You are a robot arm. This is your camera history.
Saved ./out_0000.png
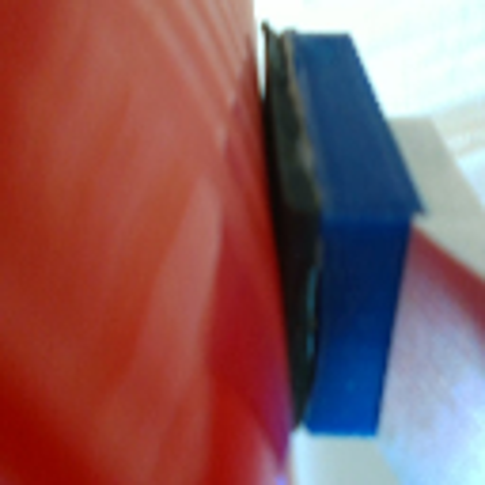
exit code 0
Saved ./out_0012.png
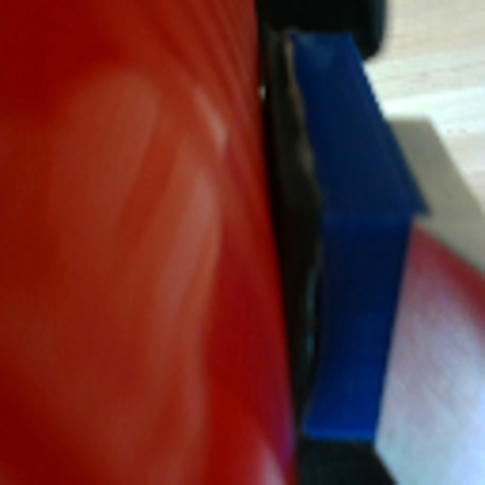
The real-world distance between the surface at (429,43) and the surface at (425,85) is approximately 2.6 centimeters.
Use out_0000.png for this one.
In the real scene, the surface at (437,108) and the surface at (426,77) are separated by 1.7 centimeters, point to point.
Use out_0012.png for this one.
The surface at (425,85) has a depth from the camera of 35.5 centimeters.
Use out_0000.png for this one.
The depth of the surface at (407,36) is 22.6 centimeters.
